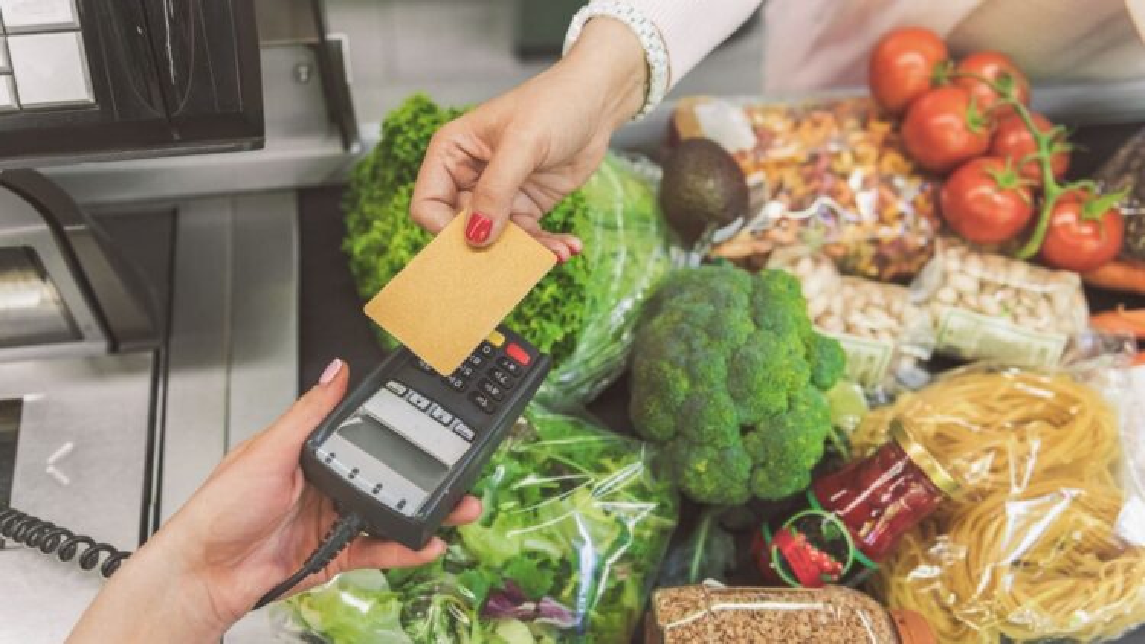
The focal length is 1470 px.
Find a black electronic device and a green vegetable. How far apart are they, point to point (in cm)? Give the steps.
Black electronic device: at (422, 434), depth ~ 81.6 cm
Green vegetable: at (567, 293), depth ~ 98.5 cm
Difference across the image ~ 11.4 cm
Depth difference = 98.5 - 81.6 = 16.9 cm
Total distance = sqrt(difference across the image**2 + depth difference**2) = sqrt(11.4**2 + 16.9**2) = 20.4 cm
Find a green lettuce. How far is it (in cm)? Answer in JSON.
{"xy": [522, 550], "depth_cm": 89.1}
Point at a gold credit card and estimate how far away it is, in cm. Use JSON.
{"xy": [458, 292], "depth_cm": 78.9}
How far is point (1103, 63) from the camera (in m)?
1.15
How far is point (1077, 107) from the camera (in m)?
1.19
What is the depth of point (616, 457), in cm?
94.7
